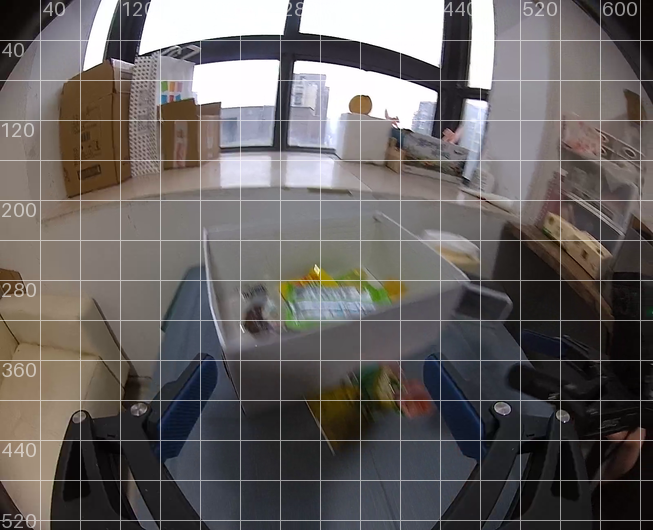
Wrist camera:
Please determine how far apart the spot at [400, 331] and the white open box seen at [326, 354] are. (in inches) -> about 4 inches
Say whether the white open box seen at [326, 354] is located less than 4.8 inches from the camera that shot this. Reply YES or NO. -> NO
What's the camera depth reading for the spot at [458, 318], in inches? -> about 15 inches
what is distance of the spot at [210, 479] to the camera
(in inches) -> about 7 inches
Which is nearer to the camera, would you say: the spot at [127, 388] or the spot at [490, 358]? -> the spot at [490, 358]
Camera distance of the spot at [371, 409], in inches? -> about 9 inches
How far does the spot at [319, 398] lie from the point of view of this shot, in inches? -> about 10 inches
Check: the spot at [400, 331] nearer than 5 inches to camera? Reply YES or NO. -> NO
